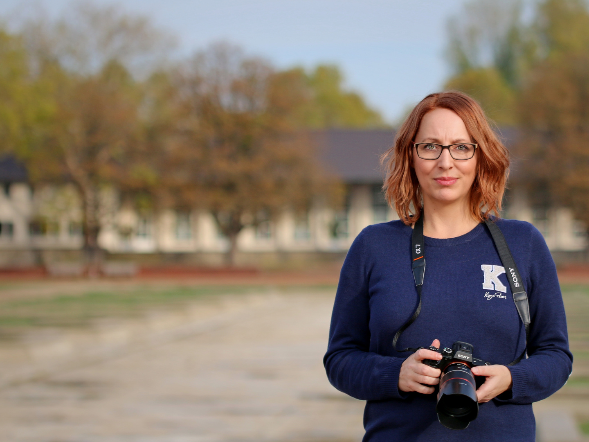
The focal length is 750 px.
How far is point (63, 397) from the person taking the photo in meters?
9.71

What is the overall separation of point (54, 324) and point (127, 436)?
1054 centimetres

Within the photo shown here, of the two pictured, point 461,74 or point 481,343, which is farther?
point 461,74

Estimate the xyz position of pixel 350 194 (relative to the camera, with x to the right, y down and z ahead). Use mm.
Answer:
(3902, -1872, 52004)

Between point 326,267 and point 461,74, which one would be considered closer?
point 326,267

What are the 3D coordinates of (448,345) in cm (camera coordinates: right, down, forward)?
(47, 38, 228)

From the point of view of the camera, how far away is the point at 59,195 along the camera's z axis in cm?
4484

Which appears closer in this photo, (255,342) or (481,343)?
(481,343)

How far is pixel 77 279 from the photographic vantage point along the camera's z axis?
126ft

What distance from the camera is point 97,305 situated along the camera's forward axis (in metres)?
23.6

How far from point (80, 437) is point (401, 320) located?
6.11m

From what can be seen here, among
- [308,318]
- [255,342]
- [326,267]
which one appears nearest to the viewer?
[255,342]

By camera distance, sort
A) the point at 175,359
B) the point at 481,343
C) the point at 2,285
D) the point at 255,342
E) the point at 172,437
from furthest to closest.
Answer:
the point at 2,285 > the point at 255,342 > the point at 175,359 > the point at 172,437 > the point at 481,343

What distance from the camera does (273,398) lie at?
31.3 feet

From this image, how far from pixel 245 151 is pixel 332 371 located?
3943 centimetres

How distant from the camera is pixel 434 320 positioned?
229 cm

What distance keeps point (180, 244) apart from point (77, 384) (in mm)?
41589

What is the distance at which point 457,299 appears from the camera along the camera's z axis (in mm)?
2302

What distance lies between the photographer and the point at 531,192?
44.9 metres

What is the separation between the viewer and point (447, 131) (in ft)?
7.96

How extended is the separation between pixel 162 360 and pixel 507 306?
11.2m

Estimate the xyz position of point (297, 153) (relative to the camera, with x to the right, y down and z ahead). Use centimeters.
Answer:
(19, -360, 3982)

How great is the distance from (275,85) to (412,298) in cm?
3888
